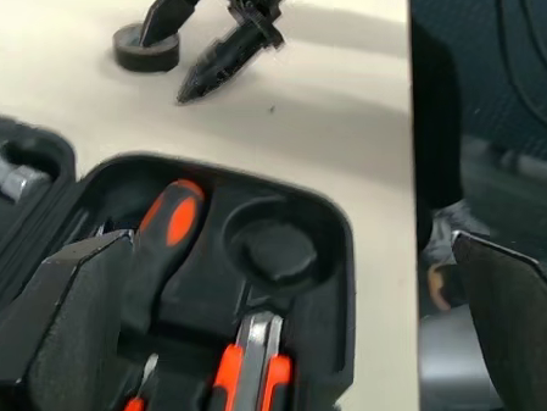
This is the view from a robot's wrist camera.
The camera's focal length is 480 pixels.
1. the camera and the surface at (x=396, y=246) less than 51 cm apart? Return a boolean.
true
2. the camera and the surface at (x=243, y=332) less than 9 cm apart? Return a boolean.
false
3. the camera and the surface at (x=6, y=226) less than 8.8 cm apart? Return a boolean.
false
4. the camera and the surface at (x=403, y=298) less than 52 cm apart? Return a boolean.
true
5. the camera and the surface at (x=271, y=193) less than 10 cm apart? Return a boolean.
false
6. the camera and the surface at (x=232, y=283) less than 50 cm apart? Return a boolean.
true
